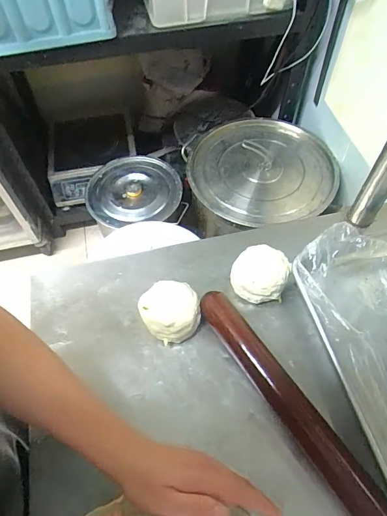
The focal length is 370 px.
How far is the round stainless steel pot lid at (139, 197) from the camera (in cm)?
123.9
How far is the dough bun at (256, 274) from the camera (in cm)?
50.7
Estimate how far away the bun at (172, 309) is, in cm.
48.3
